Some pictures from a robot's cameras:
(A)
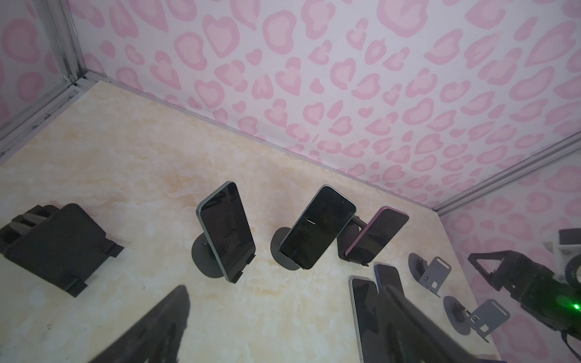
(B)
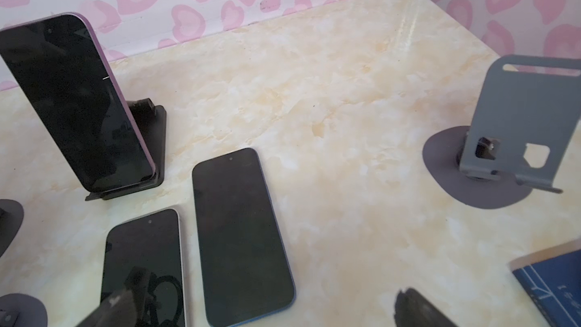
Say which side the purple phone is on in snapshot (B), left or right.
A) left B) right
A
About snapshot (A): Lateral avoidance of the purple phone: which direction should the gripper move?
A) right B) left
B
